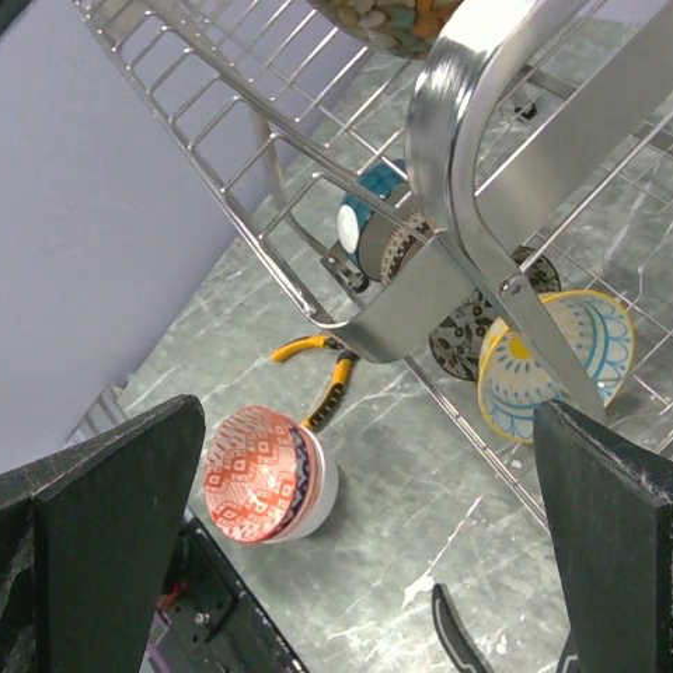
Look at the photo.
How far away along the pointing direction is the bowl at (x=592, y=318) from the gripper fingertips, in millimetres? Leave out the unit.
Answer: 211
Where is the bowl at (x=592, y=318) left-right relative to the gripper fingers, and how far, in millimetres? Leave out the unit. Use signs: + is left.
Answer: -151
